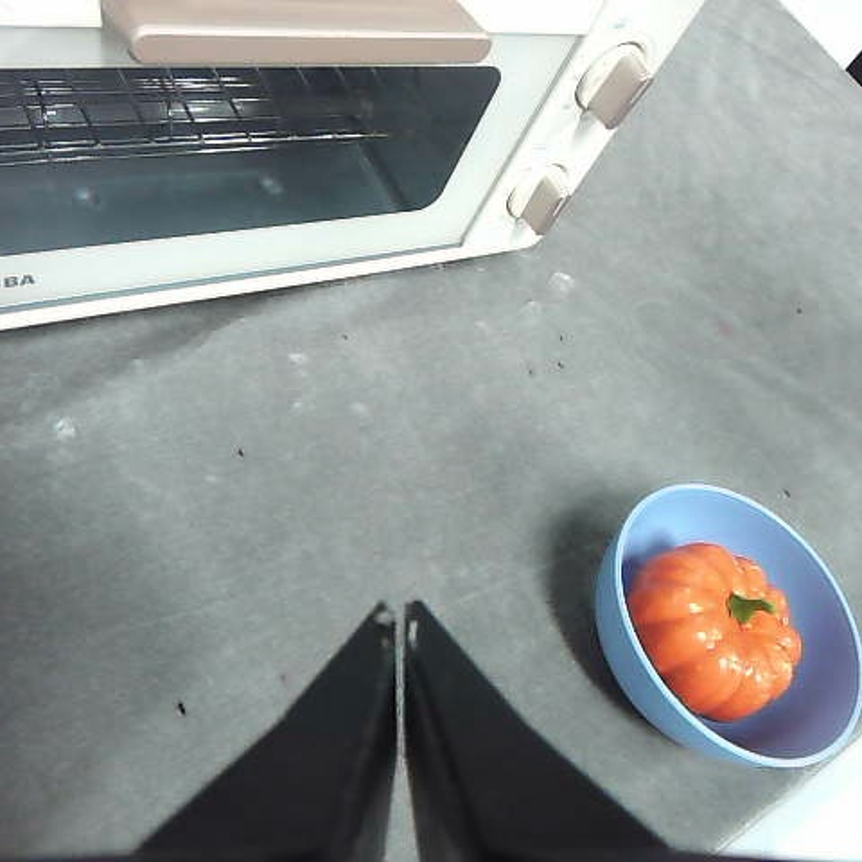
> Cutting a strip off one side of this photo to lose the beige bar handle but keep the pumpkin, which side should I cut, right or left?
left
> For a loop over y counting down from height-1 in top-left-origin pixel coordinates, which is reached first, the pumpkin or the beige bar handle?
the pumpkin
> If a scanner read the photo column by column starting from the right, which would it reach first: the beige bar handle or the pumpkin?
the pumpkin
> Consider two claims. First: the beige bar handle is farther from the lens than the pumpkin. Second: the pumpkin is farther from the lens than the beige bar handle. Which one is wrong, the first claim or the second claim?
the first claim
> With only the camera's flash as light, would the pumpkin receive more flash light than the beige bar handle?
no
